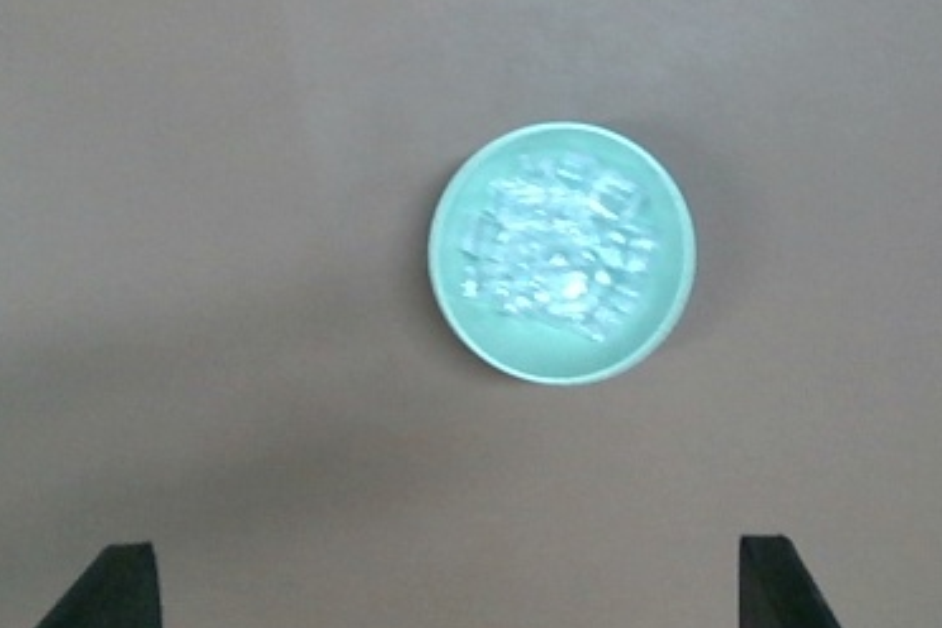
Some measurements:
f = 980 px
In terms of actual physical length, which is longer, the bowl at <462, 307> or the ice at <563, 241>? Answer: bowl
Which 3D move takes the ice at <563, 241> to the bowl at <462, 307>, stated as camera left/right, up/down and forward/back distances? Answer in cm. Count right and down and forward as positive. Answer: -5, 3, -1
